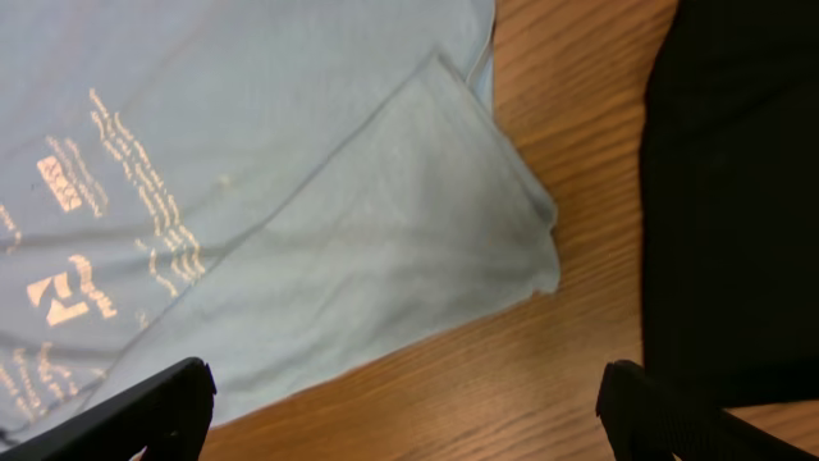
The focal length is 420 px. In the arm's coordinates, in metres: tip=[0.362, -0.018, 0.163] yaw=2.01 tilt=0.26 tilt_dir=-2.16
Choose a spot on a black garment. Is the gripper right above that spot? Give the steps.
Black garment: pixel (730, 154)
Where the gripper would land: (445, 231)
Gap right in the picture ≈ 0.151 m
Gap up in the picture ≈ 0.049 m
Picture right, in the arm's axes = (cos(yaw), sin(yaw)) = (cos(2.01), sin(2.01)) = (-0.425, 0.905)
Picture up, in the arm's axes = (-sin(yaw), cos(yaw)) = (-0.905, -0.425)
Move = gap right × picture right + gap up × picture up = 0.151 × (-0.425, 0.905) + 0.049 × (-0.905, -0.425) = (-0.109, 0.116) m
Target = tip + move = (0.362, -0.018) + (-0.109, 0.116) = (0.253, 0.098) m
Distance to move = √((-0.109)² + 0.116²) = 0.159 m
Lined up (within 0.02 m)? 0.159 ≥ 0.02, so no
